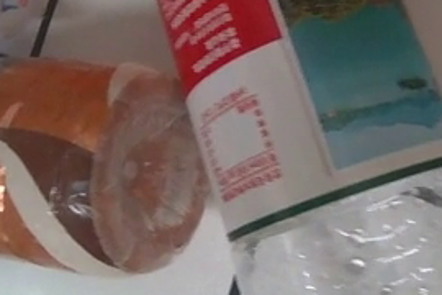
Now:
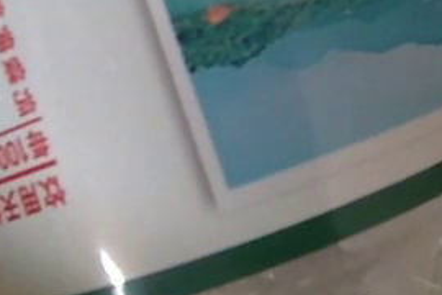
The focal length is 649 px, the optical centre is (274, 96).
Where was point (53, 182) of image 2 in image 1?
[277, 170]
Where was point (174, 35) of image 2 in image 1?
[318, 120]
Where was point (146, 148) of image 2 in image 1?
[309, 156]
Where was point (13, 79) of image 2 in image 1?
[264, 135]
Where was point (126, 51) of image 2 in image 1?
[302, 125]
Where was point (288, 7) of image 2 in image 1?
[355, 111]
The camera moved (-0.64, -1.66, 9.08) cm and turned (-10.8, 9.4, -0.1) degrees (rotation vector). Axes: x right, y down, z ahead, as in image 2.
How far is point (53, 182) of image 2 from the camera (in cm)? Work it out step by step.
In image 1: (277, 170)
Lens distortion: small
Corrected for the turn = (277, 170) rotated by (10.8, -9.4, 0.1) degrees = (169, 47)
Shift in y = 47 − 182 = -135 px
Pixels from centre = 47 − 96 = -49 px
Depth = (focal length × move down − pixels from centre × move ahead) ÷ shift = (649 × (-1.66) − (-49) × 9.08) ÷ (-135) = (-1077.34 − (-444.92)) ÷ (-135) = -632.42 ÷ (-135) = 4.7 cm
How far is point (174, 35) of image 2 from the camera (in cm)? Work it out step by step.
In image 1: (318, 120)
Lens distortion: small
Corrected for the turn = (318, 120) rotated by (10.8, -9.4, 0.1) degrees = (211, -3)
Shift in y = -3 − 35 = -38 px
Pixels from centre = -3 − 96 = -99 px
Depth = (focal length × move down − pixels from centre × move ahead) ÷ shift = (649 × (-1.66) − (-99) × 9.08) ÷ (-38) = (-1077.34 − (-898.92)) ÷ (-38) = -178.42 ÷ (-38) = 4.7 cm
